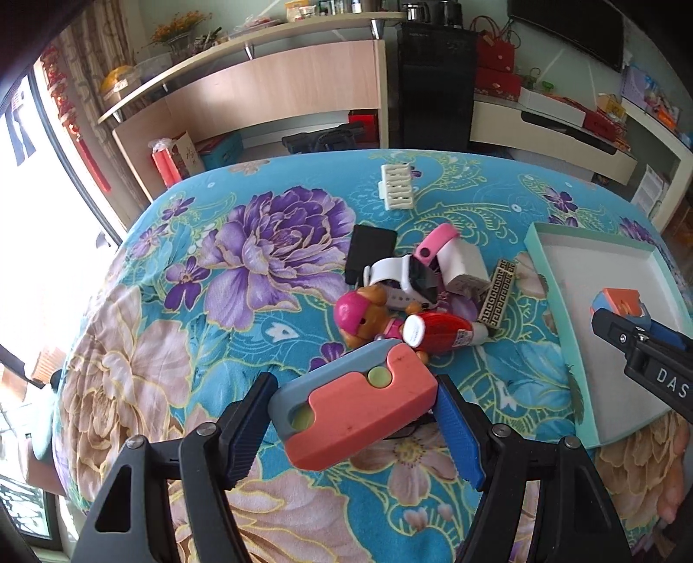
How do the point at x=438, y=319 and the black cabinet near x=434, y=95 compare, which is closer to the camera?
The point at x=438, y=319
As seen in the photo, which lies farther from the camera: the white charger near x=463, y=263 or the red tube near x=442, y=335?
The white charger
So how far is the point at x=470, y=437 from the white charger near x=463, y=263, in mm?
166mm
Length of the straight line joining the red tube near x=442, y=335 and the black cabinet near x=434, y=95, in mm?
1209mm
